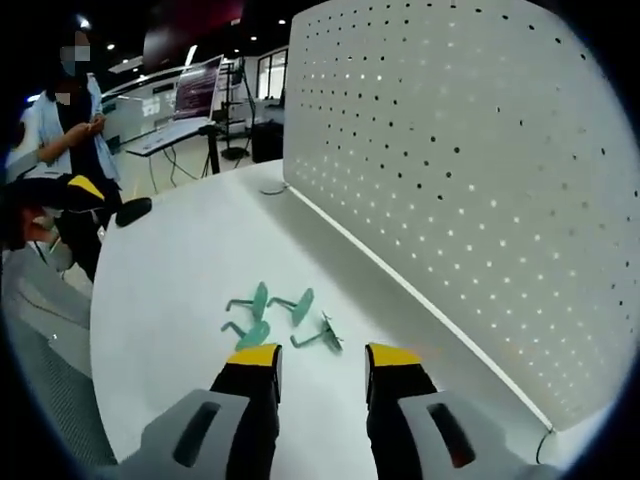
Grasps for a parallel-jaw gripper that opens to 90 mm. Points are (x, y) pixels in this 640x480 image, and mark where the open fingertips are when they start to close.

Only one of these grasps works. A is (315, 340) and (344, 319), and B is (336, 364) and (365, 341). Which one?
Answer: A

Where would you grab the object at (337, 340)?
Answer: [[320, 339], [343, 325]]

